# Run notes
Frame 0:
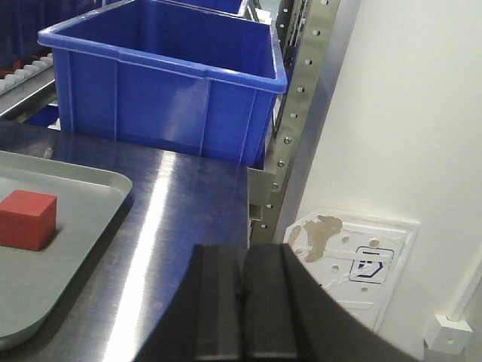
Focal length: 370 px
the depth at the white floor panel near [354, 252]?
85.2 centimeters.

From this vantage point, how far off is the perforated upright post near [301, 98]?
66.1 centimeters.

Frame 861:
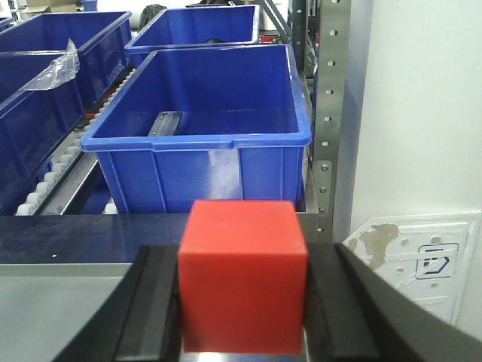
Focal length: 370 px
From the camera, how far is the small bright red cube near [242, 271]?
9.2 centimeters.

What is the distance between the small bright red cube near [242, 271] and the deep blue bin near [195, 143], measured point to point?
45.7 centimeters.

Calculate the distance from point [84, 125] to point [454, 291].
98.2 centimeters.

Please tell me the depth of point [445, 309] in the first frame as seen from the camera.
94.0 centimeters.

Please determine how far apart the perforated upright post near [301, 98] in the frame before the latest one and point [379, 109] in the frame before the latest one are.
18.9 centimeters.

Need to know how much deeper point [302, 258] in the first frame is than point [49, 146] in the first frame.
33.6 centimeters.

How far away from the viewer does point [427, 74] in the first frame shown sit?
71.9 centimeters.

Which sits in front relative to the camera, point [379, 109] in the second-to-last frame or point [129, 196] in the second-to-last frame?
Point [129, 196] in the second-to-last frame.

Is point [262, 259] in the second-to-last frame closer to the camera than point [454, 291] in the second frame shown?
Yes.

